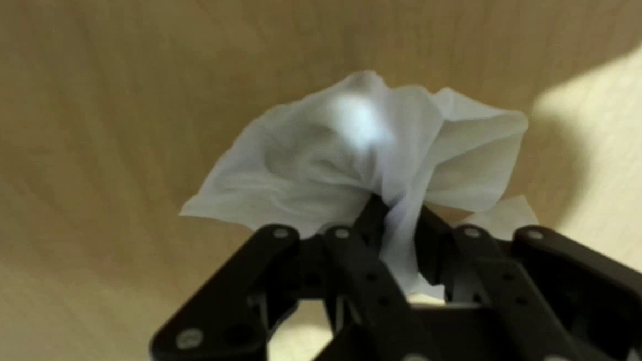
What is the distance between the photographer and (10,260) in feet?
0.533

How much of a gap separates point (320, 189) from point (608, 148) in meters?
0.125

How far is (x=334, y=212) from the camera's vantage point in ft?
0.528

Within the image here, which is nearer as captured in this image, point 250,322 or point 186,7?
point 250,322

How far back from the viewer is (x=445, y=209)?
17.4 cm

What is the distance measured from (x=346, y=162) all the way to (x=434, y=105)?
0.037 metres

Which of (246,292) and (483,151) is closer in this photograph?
(246,292)

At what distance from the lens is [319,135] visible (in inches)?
5.66

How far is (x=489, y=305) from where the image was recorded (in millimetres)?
89

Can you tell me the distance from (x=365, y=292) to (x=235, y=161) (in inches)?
2.86

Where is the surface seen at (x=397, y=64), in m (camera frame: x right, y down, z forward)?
(0.025, -0.038, 0.133)

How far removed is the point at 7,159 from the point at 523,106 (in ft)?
0.595

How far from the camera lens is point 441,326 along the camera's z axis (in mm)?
79

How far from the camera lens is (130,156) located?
13.9 cm

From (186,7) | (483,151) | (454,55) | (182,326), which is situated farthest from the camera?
(483,151)

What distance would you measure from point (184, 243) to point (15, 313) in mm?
89

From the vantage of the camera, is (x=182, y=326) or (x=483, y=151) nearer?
(x=182, y=326)

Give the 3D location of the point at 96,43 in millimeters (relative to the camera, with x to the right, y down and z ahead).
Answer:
(-63, -39, 113)

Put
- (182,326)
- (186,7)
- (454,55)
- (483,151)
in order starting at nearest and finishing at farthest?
(182,326) → (186,7) → (454,55) → (483,151)

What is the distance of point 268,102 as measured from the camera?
134 mm

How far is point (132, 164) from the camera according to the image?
0.462 feet

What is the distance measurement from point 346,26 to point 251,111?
0.135 ft

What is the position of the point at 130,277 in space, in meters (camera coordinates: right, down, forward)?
(-0.085, 0.043, 0.179)
